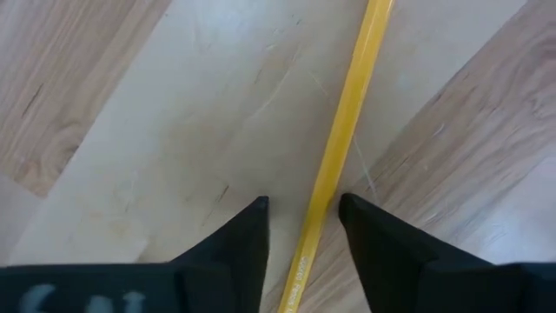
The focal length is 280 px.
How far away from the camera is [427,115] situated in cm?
10.2

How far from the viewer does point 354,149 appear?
4.19 inches

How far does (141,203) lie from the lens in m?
0.116

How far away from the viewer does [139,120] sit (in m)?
0.105

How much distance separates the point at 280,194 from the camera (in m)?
0.113

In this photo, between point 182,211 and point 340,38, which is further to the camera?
point 182,211

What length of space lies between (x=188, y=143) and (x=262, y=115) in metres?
0.031

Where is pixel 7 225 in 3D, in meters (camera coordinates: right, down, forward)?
(-0.118, 0.029, 0.121)

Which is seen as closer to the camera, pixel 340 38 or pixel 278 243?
pixel 340 38

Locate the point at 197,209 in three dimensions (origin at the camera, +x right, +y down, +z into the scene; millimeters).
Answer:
(-34, 21, 116)

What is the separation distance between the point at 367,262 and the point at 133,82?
0.328 feet

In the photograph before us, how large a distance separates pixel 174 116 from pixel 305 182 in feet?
0.182

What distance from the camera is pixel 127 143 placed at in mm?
108

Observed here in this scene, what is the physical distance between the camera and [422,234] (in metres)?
0.072

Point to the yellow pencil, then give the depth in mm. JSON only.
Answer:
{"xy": [340, 143], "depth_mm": 101}

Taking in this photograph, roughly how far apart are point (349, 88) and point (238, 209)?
64 millimetres

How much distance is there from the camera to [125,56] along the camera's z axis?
9.8cm
